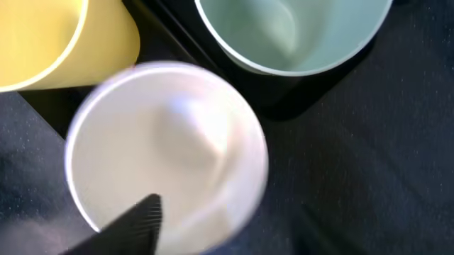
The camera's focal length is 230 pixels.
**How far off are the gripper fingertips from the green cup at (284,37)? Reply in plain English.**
From the fingertips, the distance to the green cup at (284,37) comes to 124 mm.

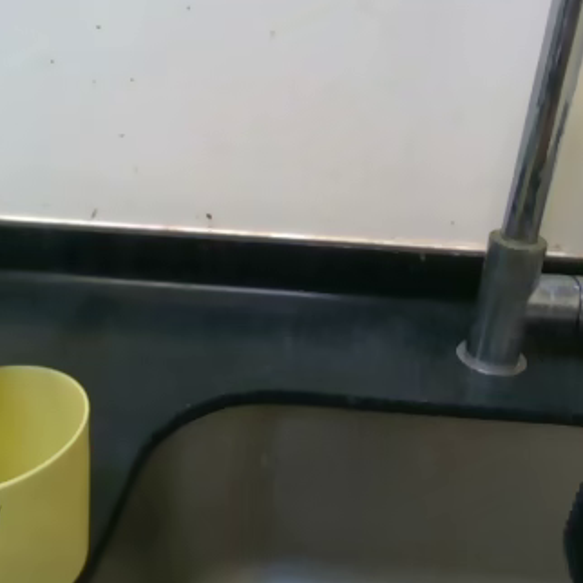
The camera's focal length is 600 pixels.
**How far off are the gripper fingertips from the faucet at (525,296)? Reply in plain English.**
From the fingertips, the distance to the faucet at (525,296) comes to 353 mm.

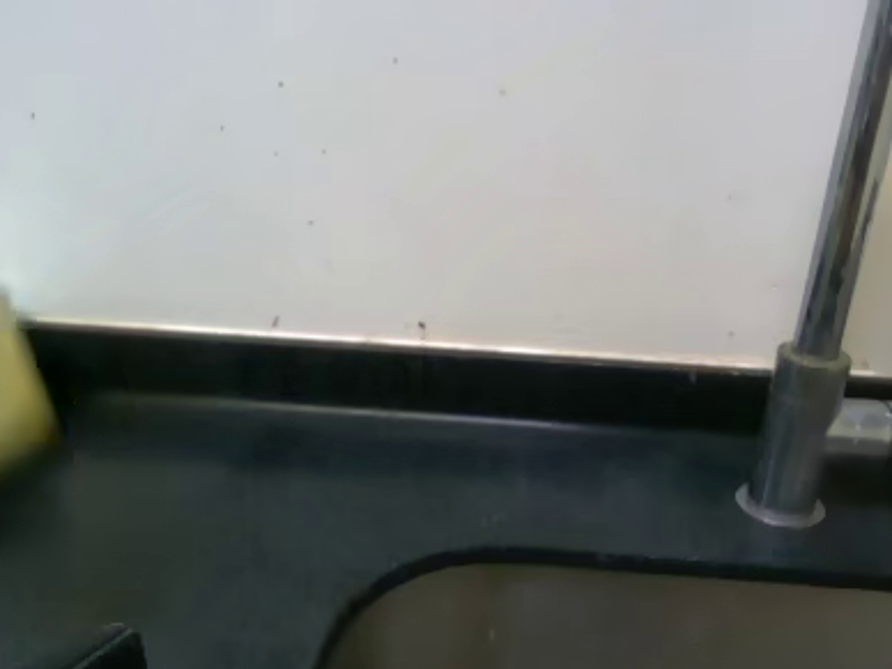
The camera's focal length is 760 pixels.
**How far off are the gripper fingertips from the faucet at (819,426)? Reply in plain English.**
From the fingertips, the distance to the faucet at (819,426) comes to 351 mm.

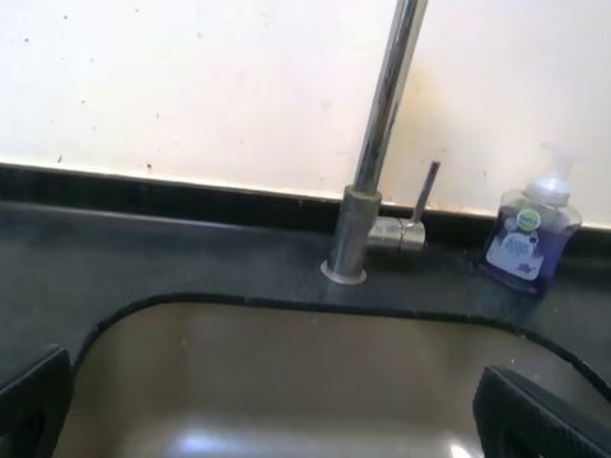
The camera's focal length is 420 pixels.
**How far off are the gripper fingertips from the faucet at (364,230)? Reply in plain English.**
From the fingertips, the distance to the faucet at (364,230) comes to 341 mm.

